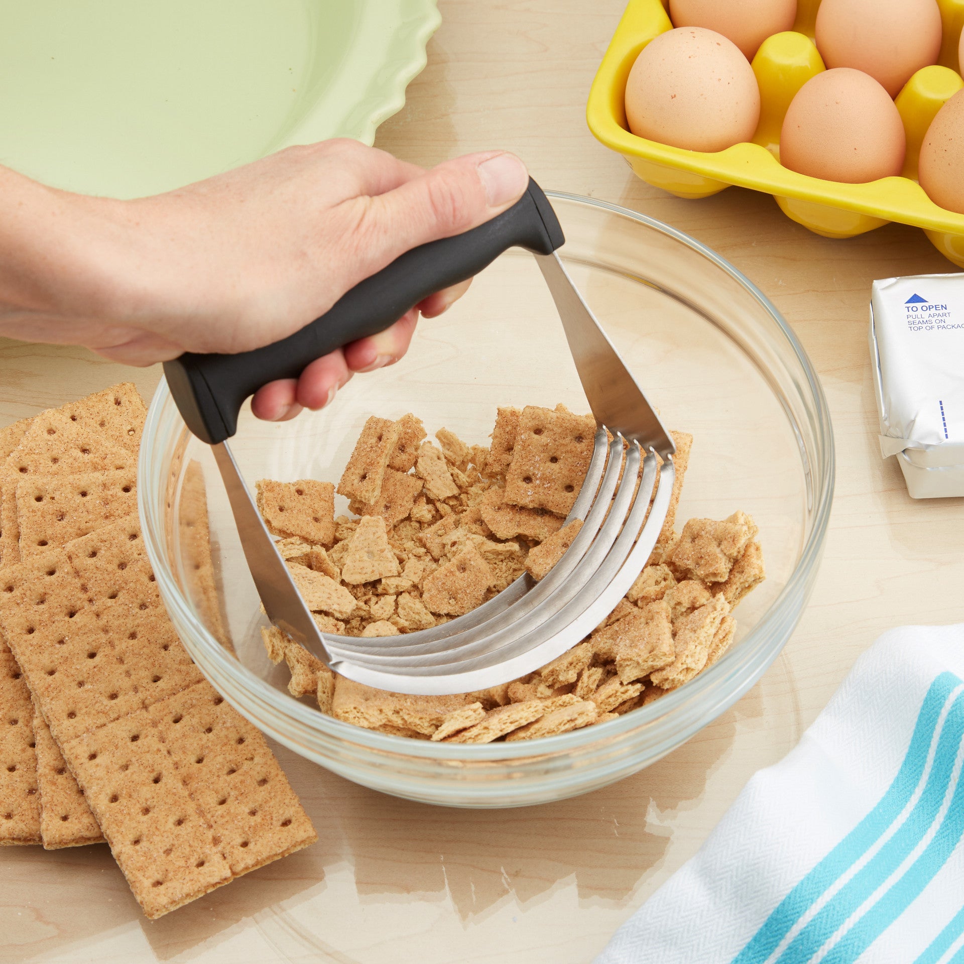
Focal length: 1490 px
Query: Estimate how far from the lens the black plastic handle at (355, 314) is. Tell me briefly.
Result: About 40.8 cm.
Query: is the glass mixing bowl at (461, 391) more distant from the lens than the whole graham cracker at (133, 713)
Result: yes
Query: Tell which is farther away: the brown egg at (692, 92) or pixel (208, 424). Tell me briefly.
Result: It's the brown egg at (692, 92).
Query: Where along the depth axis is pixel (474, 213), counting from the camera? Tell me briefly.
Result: Maybe 41.3 cm.
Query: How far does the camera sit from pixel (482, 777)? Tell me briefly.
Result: 39.1 cm, roughly.
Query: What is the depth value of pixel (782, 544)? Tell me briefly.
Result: Close to 48.2 cm.
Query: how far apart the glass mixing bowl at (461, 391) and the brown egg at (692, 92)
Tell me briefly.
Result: approx 13.4 cm
